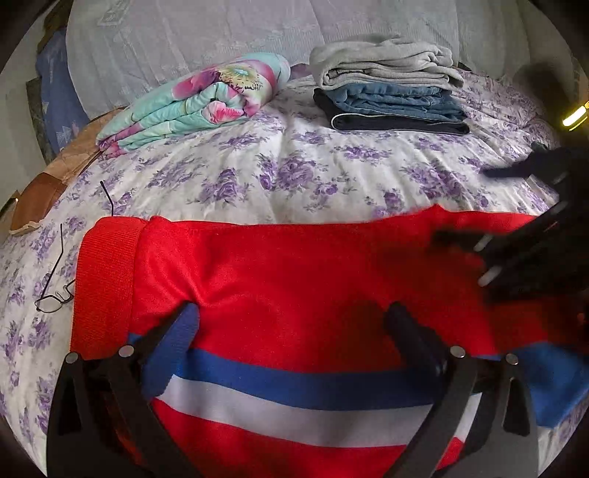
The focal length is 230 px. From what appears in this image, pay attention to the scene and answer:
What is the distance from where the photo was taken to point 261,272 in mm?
118

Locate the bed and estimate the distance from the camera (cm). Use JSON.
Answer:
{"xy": [295, 177], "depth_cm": 20.6}

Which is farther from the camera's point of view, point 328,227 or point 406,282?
point 328,227

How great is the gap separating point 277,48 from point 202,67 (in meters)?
0.258

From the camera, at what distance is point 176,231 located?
0.116 m

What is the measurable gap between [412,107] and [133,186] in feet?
1.373

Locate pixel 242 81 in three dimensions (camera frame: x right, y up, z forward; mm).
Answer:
(-82, 261, 294)

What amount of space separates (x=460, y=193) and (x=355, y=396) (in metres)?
0.193

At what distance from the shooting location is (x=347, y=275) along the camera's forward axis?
11.9 centimetres

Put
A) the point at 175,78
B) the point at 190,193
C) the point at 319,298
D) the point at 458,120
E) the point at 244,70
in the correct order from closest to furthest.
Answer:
the point at 319,298 < the point at 190,193 < the point at 458,120 < the point at 244,70 < the point at 175,78

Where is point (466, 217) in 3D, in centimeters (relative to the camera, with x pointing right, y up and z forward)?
(13.2, 1.8, 13.5)

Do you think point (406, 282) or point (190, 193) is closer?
point (406, 282)

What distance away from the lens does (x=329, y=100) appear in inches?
12.34

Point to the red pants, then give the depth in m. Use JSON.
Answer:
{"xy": [295, 279], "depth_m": 0.117}

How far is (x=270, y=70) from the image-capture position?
0.394m

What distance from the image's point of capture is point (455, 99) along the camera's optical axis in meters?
0.255

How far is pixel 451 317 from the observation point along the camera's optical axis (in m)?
0.097

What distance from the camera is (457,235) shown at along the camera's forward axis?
0.116 metres

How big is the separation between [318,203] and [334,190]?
2.3 cm
